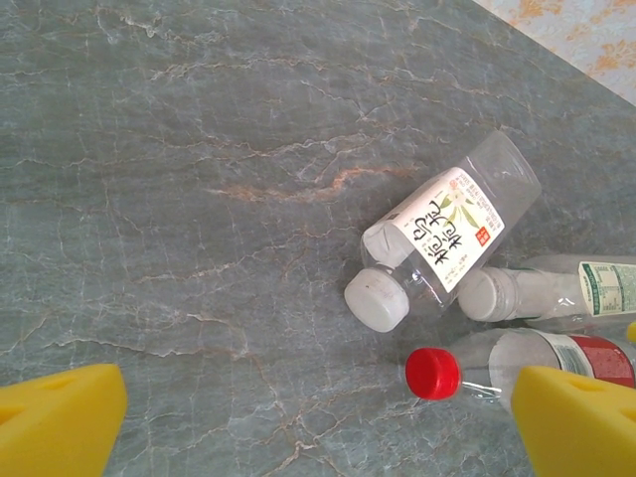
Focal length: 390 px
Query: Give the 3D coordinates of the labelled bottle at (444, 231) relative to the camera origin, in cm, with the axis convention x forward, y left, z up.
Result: (26.2, -8.8, 0.6)
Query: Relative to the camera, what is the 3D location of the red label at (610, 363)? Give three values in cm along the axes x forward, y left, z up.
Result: (29.5, -22.6, -9.4)
